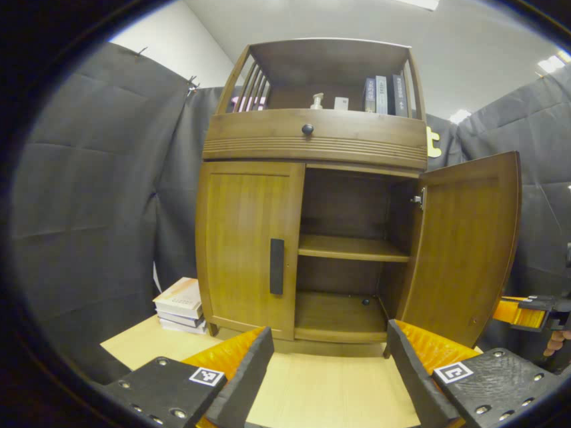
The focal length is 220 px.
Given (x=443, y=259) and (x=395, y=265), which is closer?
(x=443, y=259)

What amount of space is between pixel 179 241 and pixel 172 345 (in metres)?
0.705

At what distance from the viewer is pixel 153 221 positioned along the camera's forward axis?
41.17 inches

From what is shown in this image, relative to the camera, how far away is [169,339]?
21.12 inches

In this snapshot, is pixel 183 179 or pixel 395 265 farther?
pixel 183 179

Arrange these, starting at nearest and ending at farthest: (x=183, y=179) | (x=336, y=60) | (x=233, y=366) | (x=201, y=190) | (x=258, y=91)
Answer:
(x=233, y=366), (x=201, y=190), (x=336, y=60), (x=258, y=91), (x=183, y=179)

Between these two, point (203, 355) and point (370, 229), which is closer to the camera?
point (203, 355)

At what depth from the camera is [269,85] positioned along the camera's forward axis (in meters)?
0.886

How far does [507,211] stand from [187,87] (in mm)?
1763

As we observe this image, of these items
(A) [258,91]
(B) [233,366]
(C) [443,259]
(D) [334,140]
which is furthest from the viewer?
(A) [258,91]

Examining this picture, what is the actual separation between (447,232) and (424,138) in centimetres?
27.2

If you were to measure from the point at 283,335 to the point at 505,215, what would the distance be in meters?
0.620

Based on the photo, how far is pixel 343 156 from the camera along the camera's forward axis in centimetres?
46.2

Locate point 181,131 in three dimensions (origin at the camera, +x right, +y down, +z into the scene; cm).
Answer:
(-69.0, -59.4, 115.3)

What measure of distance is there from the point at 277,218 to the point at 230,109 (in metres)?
1.080

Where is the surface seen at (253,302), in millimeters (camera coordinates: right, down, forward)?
(-99, 273, 537)

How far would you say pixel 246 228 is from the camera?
52.6 centimetres

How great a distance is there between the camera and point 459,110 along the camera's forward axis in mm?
996

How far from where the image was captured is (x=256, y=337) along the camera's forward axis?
0.126 meters

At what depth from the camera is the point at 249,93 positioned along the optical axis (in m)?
0.731

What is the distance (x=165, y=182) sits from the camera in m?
1.112

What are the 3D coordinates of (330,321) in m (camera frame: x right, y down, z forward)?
(0.135, 0.406, 0.613)

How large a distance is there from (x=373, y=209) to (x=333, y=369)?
2.241 ft
